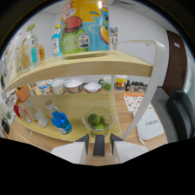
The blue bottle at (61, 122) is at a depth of 143 mm.
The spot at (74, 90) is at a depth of 538 mm.
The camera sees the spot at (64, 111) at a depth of 236 mm.
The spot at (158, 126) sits 296 mm from the camera.
